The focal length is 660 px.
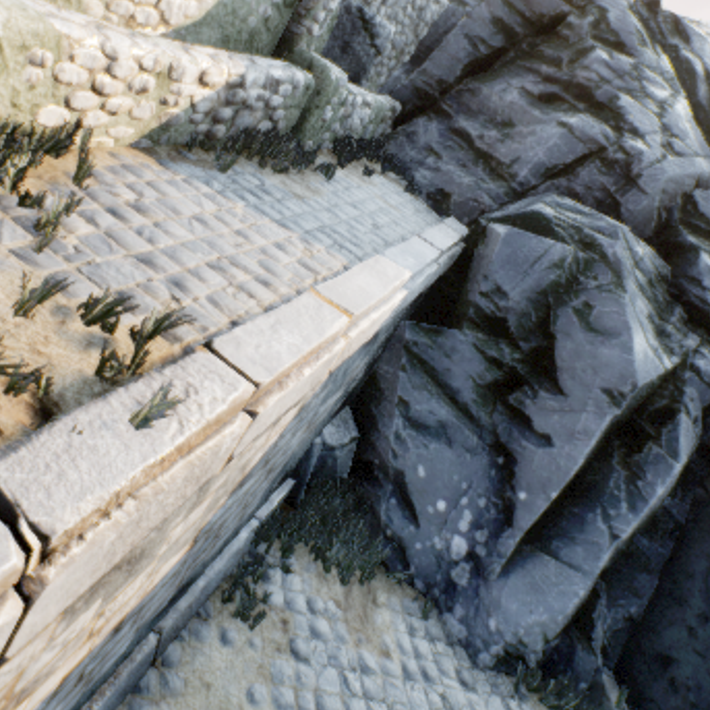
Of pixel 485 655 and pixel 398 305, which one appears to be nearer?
pixel 398 305

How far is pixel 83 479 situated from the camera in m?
2.38

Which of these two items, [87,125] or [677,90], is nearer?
[87,125]

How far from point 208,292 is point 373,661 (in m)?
4.67

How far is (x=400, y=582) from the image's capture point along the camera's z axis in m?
8.18

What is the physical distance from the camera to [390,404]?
8558mm

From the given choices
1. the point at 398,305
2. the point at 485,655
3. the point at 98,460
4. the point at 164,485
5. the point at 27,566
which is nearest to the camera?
the point at 27,566

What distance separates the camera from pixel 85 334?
10.5 ft

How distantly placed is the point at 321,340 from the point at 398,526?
468 centimetres

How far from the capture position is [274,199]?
631 centimetres

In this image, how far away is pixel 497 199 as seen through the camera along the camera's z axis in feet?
29.8

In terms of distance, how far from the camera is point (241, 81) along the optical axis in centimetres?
628

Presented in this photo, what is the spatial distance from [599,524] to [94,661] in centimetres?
580

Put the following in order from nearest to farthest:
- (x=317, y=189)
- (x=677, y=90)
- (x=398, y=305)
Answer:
(x=398, y=305), (x=317, y=189), (x=677, y=90)

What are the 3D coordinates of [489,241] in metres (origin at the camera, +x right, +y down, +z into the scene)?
(1.72, -1.50, 8.38)

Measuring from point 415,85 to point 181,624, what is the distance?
366 inches

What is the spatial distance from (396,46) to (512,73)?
2564 millimetres

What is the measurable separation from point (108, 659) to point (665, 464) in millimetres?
6299

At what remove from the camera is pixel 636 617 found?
27.8 feet

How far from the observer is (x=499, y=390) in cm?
859

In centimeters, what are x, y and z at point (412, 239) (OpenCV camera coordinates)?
(65, -133, 728)

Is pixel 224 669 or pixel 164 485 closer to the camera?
pixel 164 485

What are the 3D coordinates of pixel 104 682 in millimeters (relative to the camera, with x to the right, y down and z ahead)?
(-1812, 2292, 5233)
